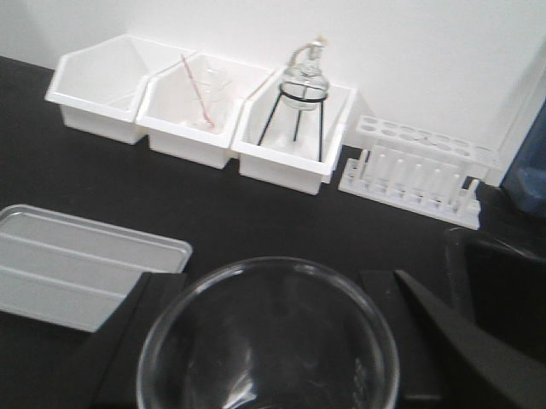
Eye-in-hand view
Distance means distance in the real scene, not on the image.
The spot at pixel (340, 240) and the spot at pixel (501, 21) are 0.436m apart.
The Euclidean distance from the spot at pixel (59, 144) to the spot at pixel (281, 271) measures 0.673m.
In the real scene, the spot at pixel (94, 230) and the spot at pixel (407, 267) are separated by 0.401m, point to point.
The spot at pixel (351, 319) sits 0.099m from the camera.
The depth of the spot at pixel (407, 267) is 0.558m.
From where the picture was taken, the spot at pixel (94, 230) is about 0.517m away.
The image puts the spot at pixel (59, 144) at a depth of 0.681m.
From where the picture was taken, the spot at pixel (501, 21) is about 0.666m away.
